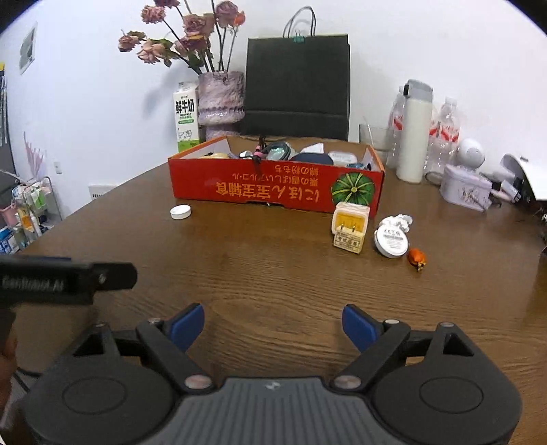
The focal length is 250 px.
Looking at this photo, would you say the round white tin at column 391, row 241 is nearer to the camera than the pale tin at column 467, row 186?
yes
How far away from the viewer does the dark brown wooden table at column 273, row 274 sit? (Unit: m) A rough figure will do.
About 0.24 metres.
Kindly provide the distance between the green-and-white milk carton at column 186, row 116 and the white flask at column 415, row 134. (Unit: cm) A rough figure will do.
roughly 60 centimetres
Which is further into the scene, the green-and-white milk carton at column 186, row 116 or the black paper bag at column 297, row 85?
I'd go with the green-and-white milk carton.
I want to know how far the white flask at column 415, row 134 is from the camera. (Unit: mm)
Approximately 441 millimetres.
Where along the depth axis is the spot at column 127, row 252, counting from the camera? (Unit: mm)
Roughly 273 millimetres.
